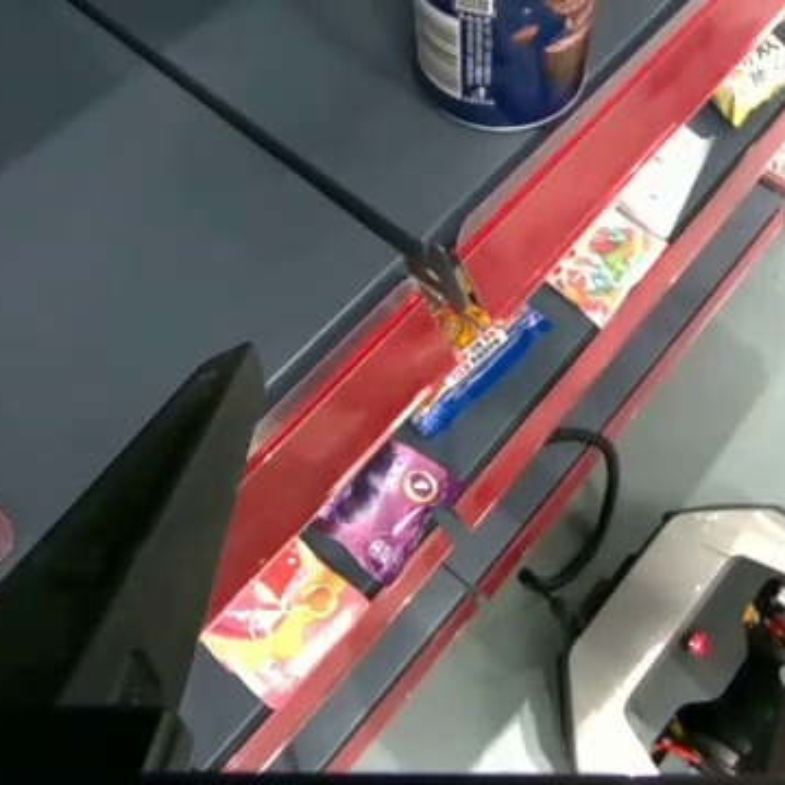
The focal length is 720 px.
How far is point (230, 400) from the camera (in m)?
0.111
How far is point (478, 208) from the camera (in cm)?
25.2
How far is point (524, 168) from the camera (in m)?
0.262
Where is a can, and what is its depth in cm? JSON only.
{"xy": [502, 46], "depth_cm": 24.0}
